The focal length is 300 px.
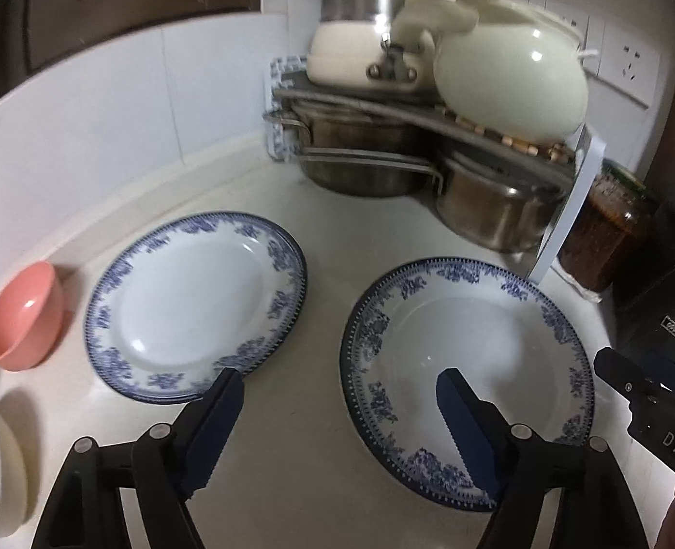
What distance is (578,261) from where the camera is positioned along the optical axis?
0.833 ft

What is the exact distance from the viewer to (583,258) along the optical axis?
0.808 feet

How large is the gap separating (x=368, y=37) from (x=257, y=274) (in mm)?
272

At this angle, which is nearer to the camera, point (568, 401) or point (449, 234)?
point (568, 401)

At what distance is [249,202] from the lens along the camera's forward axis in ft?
1.15

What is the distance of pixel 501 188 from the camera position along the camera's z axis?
0.787 ft

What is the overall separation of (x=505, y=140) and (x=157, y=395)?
33.2cm

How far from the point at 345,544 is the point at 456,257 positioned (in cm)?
24.7

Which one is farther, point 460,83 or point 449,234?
point 449,234

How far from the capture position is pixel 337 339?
0.22 m

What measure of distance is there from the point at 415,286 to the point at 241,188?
0.27 m

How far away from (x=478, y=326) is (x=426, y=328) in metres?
0.05

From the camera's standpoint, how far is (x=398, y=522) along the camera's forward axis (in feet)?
0.40

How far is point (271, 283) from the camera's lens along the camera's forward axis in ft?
0.81

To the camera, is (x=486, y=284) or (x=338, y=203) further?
(x=338, y=203)

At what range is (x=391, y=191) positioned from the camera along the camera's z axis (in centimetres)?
35.6

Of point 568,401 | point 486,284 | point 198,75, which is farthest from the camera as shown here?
point 198,75

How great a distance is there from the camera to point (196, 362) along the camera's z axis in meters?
0.20

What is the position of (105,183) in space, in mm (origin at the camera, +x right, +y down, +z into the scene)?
(-275, -113, 261)

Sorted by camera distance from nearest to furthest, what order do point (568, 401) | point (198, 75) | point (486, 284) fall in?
point (568, 401) < point (486, 284) < point (198, 75)

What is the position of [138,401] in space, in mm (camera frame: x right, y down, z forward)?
(-138, 85, 157)

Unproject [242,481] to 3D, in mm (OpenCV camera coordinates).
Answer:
(-58, 122, 139)

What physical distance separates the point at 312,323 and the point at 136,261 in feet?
0.66
